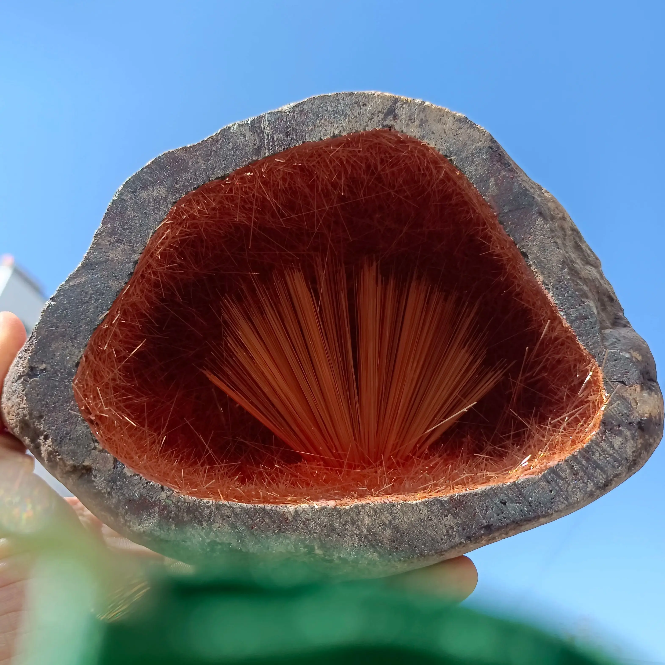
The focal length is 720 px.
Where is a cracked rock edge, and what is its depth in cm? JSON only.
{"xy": [360, 520], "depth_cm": 14.0}
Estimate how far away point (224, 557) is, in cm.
14.0
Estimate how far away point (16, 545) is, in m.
0.15
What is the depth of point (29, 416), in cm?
14.5
